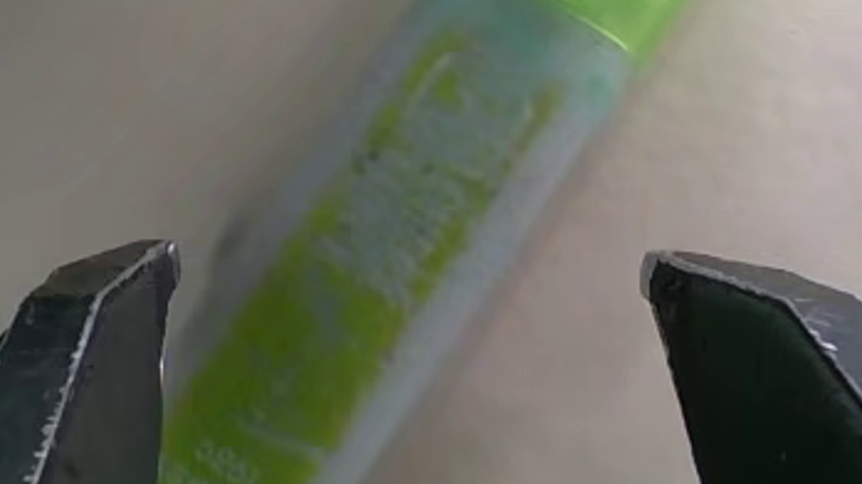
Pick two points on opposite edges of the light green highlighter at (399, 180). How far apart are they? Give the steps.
Real size ≈ 2.6 cm
Endpoints: (329, 133), (511, 256)
Apparent size = sqrt((511 - 329)^2 + (256 - 133)^2) = 220 px
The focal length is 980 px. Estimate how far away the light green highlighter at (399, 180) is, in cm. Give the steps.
Distance = focal length * real size / apparent size = 980 * 2.6 / 220 = 11.6 cm
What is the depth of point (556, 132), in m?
0.12
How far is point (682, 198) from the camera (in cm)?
12.4
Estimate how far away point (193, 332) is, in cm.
12.8
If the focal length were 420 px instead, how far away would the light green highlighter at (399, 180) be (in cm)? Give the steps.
Distance = focal length * real size / apparent size = 420 * 2.6 / 220 = 5.0 cm
